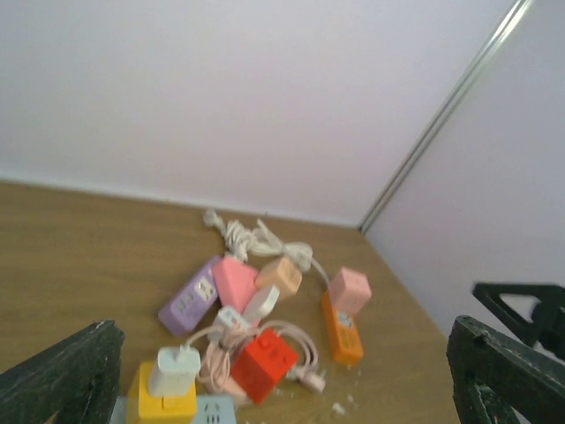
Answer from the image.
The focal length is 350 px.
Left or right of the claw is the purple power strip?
left

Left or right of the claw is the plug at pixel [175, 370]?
left

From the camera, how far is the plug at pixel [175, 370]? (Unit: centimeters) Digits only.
33.2

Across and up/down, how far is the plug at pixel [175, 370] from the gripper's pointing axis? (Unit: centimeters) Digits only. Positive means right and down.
-10.3, 20.6

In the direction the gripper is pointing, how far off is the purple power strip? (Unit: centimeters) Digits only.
32.1

